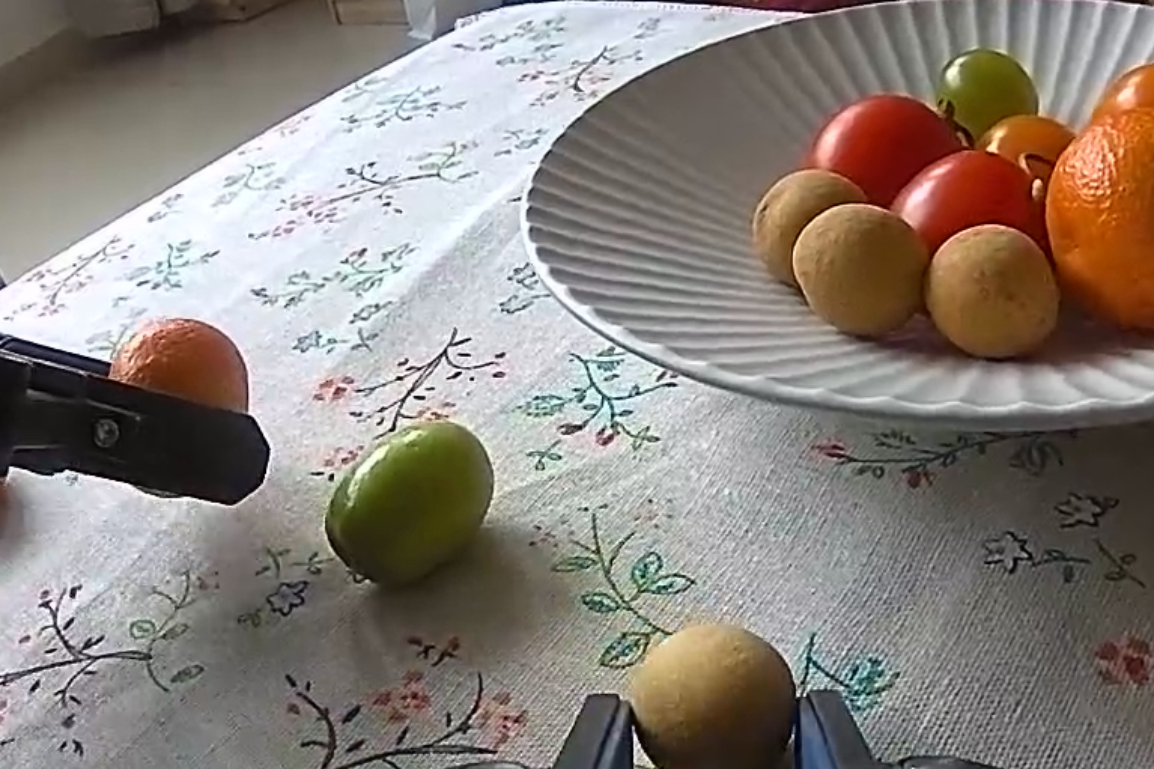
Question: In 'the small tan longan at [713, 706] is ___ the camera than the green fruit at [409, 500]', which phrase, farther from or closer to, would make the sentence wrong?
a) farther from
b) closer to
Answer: a)

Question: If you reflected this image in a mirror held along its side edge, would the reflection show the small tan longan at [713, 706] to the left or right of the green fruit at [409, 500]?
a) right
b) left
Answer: b)

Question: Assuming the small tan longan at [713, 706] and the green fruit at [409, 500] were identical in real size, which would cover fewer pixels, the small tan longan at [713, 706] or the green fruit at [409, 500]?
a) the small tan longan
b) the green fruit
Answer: b)

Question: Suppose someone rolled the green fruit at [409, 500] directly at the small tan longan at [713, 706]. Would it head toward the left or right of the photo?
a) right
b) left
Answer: a)

